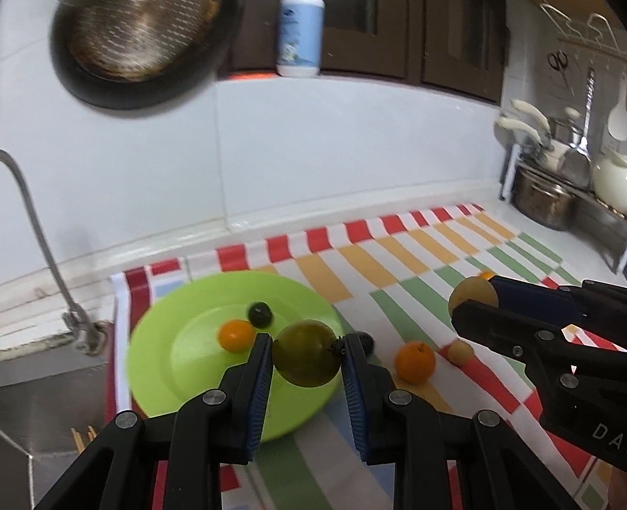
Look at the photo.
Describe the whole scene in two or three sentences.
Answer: A black gripper holds a round olive-green fruit in front of a green plate on a colourful striped cloth. An orange fruit and a dark one are on the plate, and more small fruits lie on the cloth, while part of a second black gripper shows at the right. Around them are a sink and faucet on the left, a white tiled wall with a hanging pan, and a rack of pots and utensils on the right.
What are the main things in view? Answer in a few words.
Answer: Gripper, round fruits, plate, striped cloth, sink, faucet, hanging pan, bottle, cookware
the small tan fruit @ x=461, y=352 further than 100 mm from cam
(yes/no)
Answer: Yes
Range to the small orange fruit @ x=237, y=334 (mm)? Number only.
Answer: 266
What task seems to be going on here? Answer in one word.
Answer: Sorting
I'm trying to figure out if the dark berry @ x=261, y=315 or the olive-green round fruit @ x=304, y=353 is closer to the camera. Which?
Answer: olive-green round fruit
